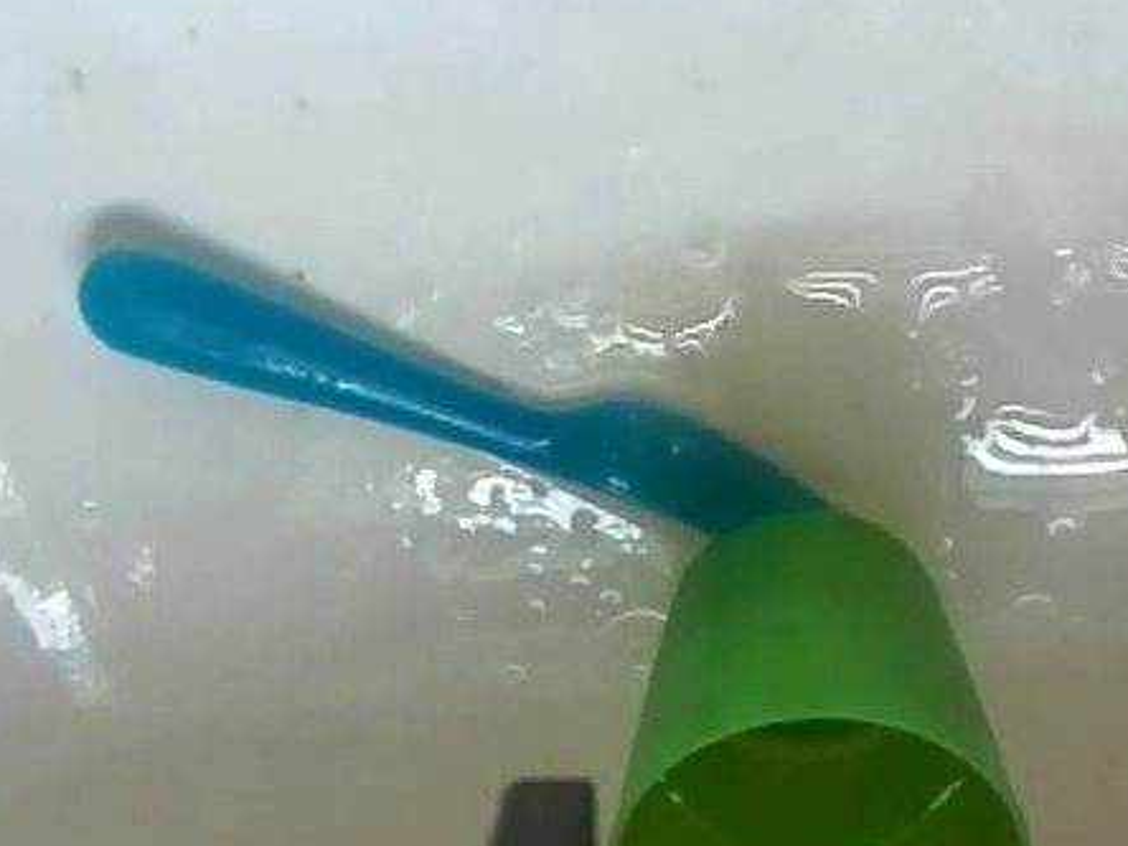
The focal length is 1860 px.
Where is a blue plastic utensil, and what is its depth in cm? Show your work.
Position in the image: (184, 316)
Endpoints: (82, 277), (821, 502)
Size in pixels = √((821 - 82)² + (502 - 277)²) = 772 px
Real size ≈ 15.1 cm
Depth = focal length · real size / size in pixels = 1860 · 15.1 / 772 = 36.4 cm
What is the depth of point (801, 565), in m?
0.362
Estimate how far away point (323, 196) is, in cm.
35.4
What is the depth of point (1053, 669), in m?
0.409
